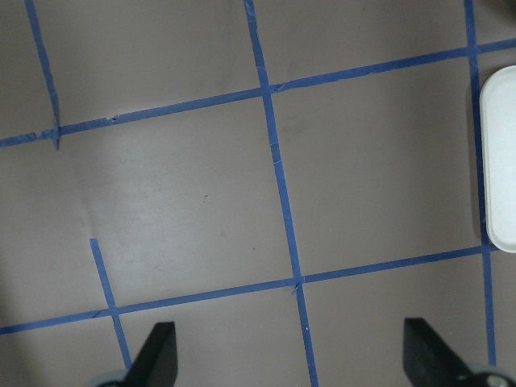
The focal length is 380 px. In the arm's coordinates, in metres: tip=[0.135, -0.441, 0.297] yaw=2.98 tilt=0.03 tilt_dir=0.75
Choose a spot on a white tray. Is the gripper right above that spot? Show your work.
White tray: at (498, 90)
Where the gripper would land: (275, 206)
Gap right in the picture ≈ 0.259 m
Gap up in the picture ≈ 0.132 m
Picture right, in the arm's axes = (cos(yaw), sin(yaw)) = (cos(2.98), sin(2.98)) = (-0.987, 0.161)
Picture up, in the arm's axes = (-sin(yaw), cos(yaw)) = (-0.161, -0.987)
Move = gap right * picture right + gap up * picture up = 0.259 * (-0.987, 0.161) + 0.132 * (-0.161, -0.987) = (-0.277, -0.089) m
Target = tip + move = (0.135, -0.441) + (-0.277, -0.089) = (-0.142, -0.530) m
Distance to move = sqrt((-0.277)^2 + (-0.089)^2) = 0.291 m
Lined up (within 0.02 m)? 0.291 >= 0.02, so no
